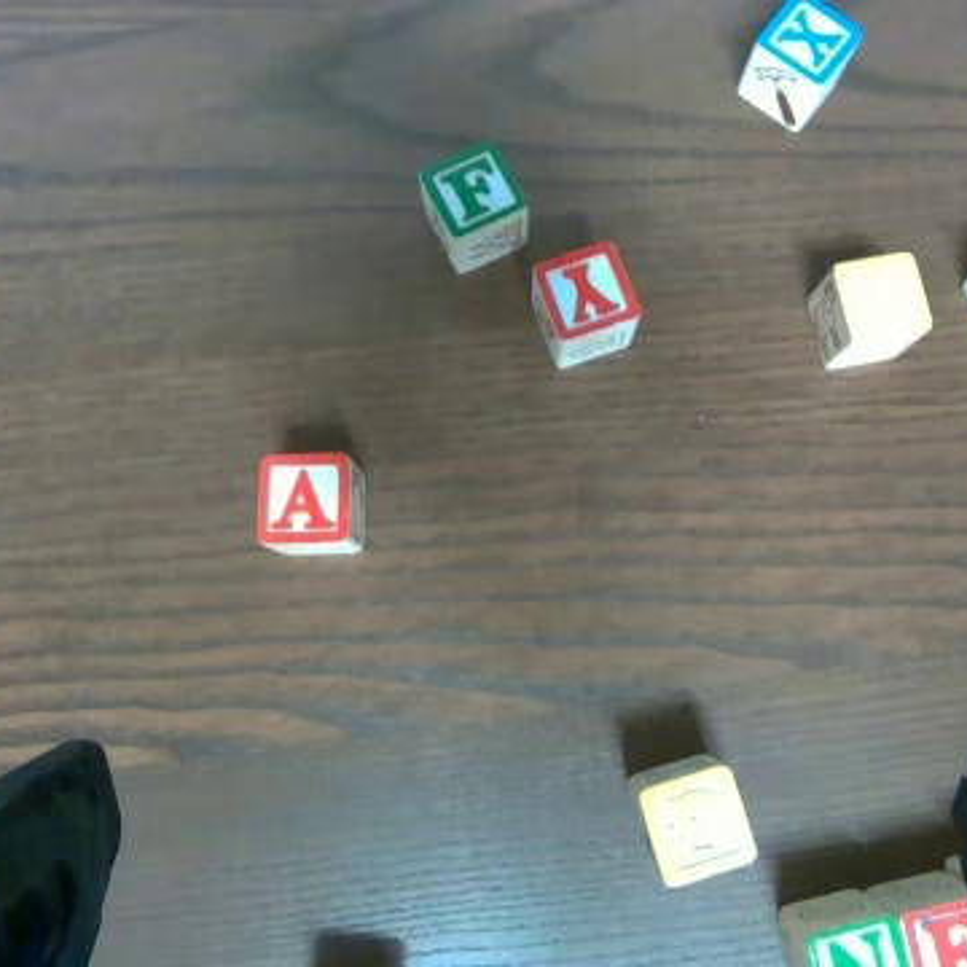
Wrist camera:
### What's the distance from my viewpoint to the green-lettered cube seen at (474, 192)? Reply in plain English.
From where the picture was taken, the green-lettered cube seen at (474, 192) is about 0.311 metres away.

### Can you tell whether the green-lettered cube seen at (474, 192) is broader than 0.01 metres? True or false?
true

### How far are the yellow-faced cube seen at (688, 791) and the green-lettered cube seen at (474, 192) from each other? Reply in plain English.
The distance from the yellow-faced cube seen at (688, 791) to the green-lettered cube seen at (474, 192) is 0.216 metres.

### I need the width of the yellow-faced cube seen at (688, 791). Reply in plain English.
To grasp the yellow-faced cube seen at (688, 791), the gripper must open about 0.031 metres.

